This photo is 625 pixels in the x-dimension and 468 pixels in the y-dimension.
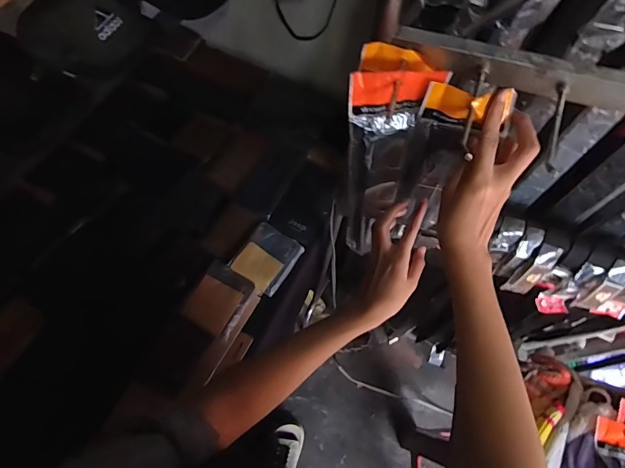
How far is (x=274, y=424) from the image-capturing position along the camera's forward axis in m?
1.214

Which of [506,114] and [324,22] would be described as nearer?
[506,114]

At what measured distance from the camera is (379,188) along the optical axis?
1.592 ft

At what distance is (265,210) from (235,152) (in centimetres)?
16.7

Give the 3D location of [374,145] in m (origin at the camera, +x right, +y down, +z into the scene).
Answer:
(0.068, -0.097, 0.433)

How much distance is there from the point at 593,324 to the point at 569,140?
0.595 metres

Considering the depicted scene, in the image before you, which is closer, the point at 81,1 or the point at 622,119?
the point at 622,119

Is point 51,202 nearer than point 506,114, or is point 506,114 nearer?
point 506,114

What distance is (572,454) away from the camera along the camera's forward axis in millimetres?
593

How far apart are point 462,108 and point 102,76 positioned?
62.4cm

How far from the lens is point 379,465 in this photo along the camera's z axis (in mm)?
1222

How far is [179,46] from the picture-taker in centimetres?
97.3

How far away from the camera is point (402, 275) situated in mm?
486

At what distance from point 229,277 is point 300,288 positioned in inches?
7.22

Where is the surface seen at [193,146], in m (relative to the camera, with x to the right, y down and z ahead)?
(-0.256, -0.187, 0.848)

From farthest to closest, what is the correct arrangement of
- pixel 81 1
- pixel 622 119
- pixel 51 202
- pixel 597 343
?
1. pixel 597 343
2. pixel 51 202
3. pixel 81 1
4. pixel 622 119

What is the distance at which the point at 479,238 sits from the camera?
1.251ft

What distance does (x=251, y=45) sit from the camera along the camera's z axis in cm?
95.4

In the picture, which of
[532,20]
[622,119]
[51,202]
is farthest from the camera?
[51,202]

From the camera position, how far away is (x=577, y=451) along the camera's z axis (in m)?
0.590

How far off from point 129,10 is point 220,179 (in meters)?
0.342

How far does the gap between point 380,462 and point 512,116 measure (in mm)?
1192

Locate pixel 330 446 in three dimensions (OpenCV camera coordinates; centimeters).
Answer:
(5.7, 66.6, 123.8)
